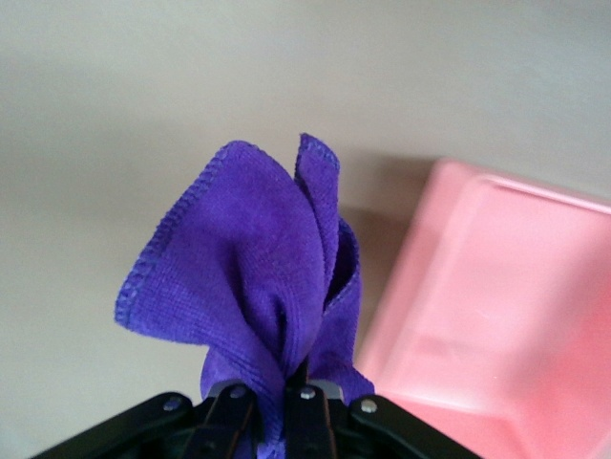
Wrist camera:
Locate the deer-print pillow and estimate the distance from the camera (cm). no deer-print pillow in this image
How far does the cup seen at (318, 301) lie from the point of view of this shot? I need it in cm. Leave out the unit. not in frame
Point to a pink bin, then give the depth in cm. (496, 305), 40.9 centimetres
